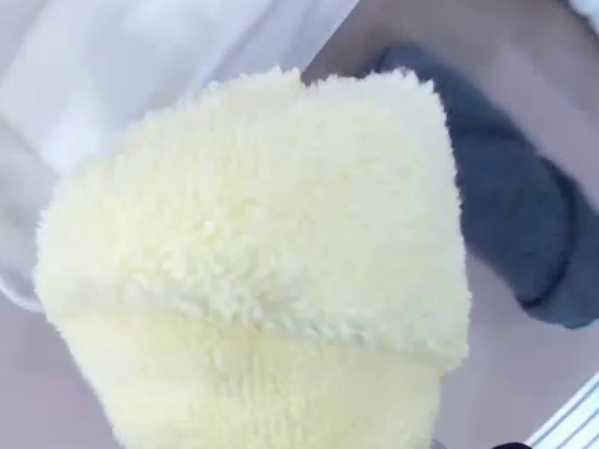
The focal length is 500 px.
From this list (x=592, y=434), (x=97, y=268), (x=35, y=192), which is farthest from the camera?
(x=592, y=434)

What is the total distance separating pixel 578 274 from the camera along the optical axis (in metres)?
0.255

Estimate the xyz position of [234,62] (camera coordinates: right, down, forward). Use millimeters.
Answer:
(-28, -72, 215)

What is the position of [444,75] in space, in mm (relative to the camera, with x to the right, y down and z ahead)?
(79, -82, 258)

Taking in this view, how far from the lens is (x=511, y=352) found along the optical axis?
1.121 ft

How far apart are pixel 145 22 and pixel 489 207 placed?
0.264 m

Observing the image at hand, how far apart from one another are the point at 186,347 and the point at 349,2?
0.965ft

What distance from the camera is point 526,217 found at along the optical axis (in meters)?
0.260

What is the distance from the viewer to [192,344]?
7.1cm

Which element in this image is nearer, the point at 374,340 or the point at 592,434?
the point at 374,340

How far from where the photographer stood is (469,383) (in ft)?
1.143

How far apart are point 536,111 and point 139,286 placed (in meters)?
0.323

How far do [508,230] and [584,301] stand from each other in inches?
2.54

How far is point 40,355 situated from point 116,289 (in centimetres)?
39.2

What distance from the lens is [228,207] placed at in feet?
0.228

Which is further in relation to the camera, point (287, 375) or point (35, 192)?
point (35, 192)

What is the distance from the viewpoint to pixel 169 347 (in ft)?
0.236

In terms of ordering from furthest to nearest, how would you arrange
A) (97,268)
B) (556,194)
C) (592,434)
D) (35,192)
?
(592,434) > (35,192) > (556,194) > (97,268)

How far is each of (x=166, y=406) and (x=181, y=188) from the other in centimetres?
3.6

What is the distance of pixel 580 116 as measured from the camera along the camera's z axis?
31.3 centimetres

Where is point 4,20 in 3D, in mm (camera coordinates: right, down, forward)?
(-220, -161, 313)

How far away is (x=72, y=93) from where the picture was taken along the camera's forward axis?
0.348 metres

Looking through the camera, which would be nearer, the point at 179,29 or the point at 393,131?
the point at 393,131
